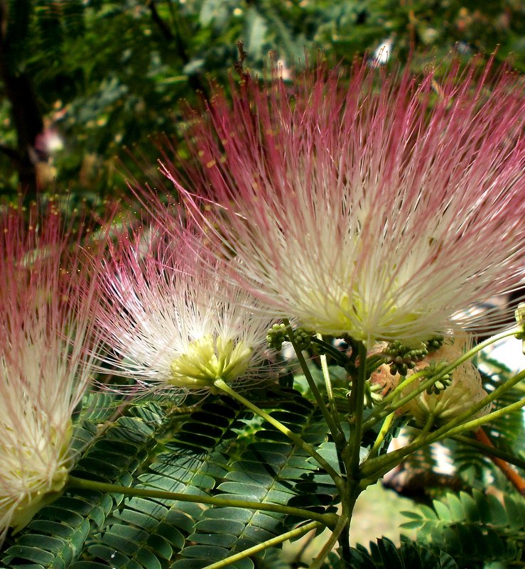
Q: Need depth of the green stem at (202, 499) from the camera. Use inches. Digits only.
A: 6.2
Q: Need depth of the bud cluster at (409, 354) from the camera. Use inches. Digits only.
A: 6.3
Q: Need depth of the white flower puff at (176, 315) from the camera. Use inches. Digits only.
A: 7.5
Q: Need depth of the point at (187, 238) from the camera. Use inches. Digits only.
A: 6.7
